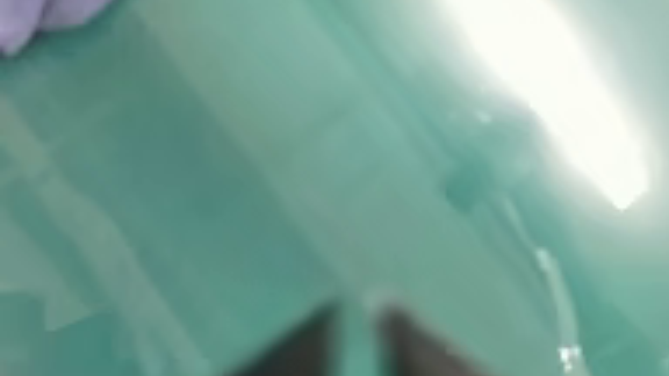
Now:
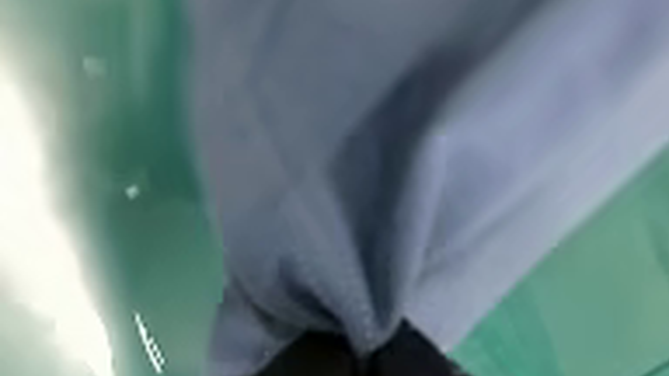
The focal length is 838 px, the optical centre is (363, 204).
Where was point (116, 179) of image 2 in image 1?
out of view
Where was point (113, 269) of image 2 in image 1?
out of view
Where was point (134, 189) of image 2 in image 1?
out of view
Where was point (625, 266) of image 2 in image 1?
out of view
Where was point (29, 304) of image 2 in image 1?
out of view
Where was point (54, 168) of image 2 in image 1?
out of view
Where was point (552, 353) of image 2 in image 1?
out of view
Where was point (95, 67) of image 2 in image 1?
out of view
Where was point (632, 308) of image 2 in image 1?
out of view
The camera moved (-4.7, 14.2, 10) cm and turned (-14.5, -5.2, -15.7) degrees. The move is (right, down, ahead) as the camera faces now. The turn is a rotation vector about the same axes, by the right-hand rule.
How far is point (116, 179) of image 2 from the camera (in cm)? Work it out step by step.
Same point in image 1: out of view, so can't triangulate
Depth by eye ≈ 34.2 cm
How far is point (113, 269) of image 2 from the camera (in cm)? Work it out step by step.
Same point in image 1: out of view, so can't triangulate
Depth by eye ≈ 35.0 cm
